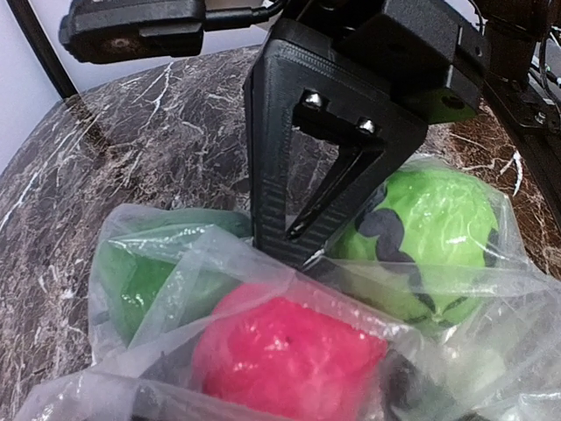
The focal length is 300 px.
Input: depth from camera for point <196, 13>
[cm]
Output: 8.1 centimeters
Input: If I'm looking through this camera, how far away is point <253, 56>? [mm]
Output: 378 millimeters
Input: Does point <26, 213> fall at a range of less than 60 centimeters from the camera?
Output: Yep
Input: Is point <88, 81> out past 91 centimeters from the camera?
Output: Nope
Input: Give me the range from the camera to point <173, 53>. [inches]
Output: 3.9 inches
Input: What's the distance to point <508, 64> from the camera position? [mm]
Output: 222 millimeters
